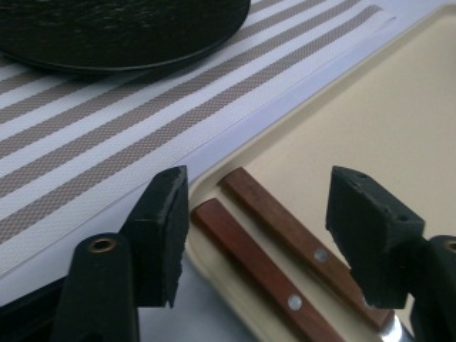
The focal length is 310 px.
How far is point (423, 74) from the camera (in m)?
0.259
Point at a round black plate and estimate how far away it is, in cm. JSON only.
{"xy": [80, 36], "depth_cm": 21.0}
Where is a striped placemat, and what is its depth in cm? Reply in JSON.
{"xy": [50, 140], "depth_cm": 17.5}
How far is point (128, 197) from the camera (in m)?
0.163
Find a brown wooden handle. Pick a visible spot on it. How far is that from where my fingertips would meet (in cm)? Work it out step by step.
Where the fingertips would meet: pixel (258, 191), depth ~ 11.4 cm
Brown wooden handle: pixel (277, 220), depth ~ 15.2 cm
Ahead = object depth - fingertip depth = 15.2 - 11.4 = 3.8 cm
Right of the fingertips ~ 1.2 cm
Down from the fingertips ~ 1.7 cm
Straight-line distance = sqrt(ahead**2 + right**2 + down**2) = sqrt(3.8**2 + 1.2**2 + 1.7**2) = 4.3 cm
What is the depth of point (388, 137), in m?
0.213
